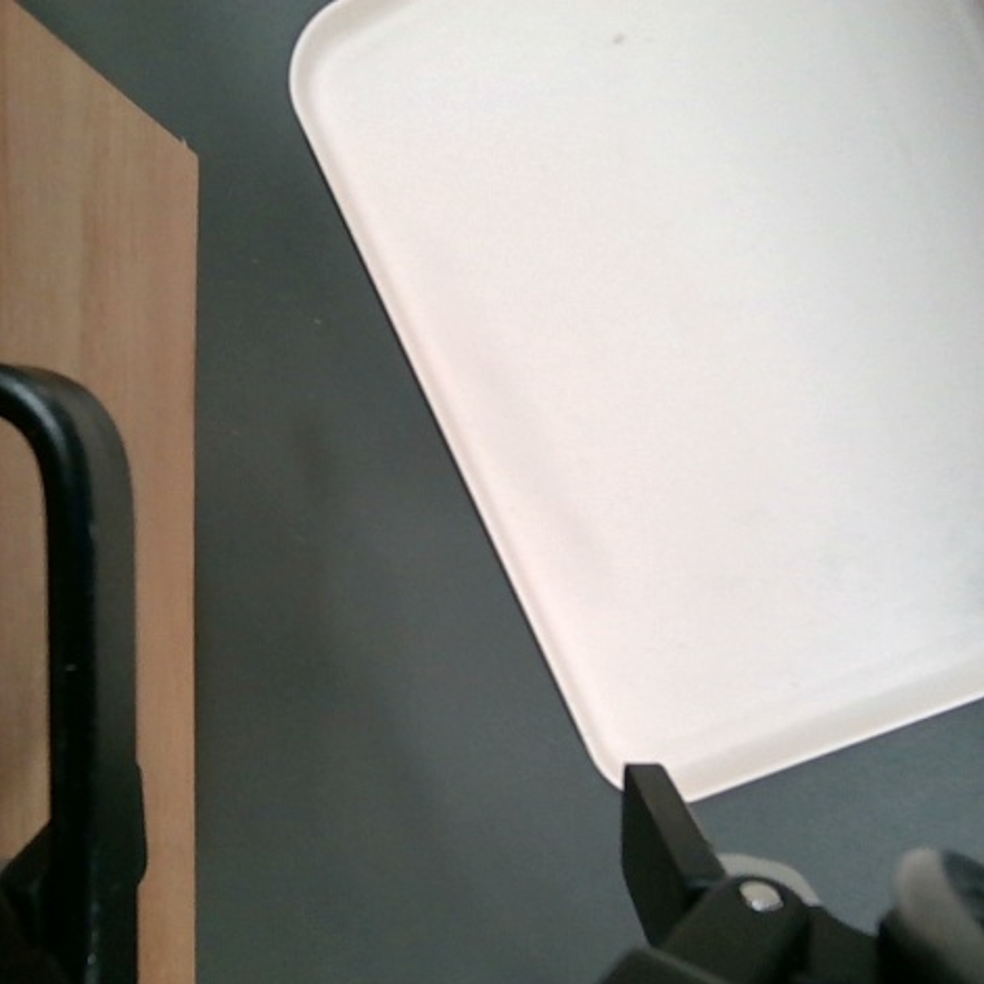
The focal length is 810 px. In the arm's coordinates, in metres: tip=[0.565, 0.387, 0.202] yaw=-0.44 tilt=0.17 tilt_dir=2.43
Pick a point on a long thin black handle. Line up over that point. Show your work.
Long thin black handle: at (95, 836)
Going straight down, the gripper lands at: (486, 578)
Offset right in the image ≈ -0.027 m
Offset up in the image ≈ 0.011 m (as if seen from straight overhead; perspective puts the point's pixel below the landing spot)
Image right, in the arm's axes = (cos(yaw), sin(yaw)) = (cos(-0.44), sin(-0.44)) = (0.905, -0.426)
Image up, in the arm's axes = (-sin(yaw), cos(yaw)) = (0.426, 0.905)
Move = offset right · image right + offset up · image up = -0.027 · (0.905, -0.426) + 0.011 · (0.426, 0.905) = (-0.020, 0.021) m
Goal = tip + move = (0.565, 0.387) + (-0.020, 0.021) = (0.545, 0.408) m
Distance to move = √((-0.020)² + 0.021²) = 0.029 m
Lined up to begin with (within 0.02 m)? 0.029 ≥ 0.02, so no
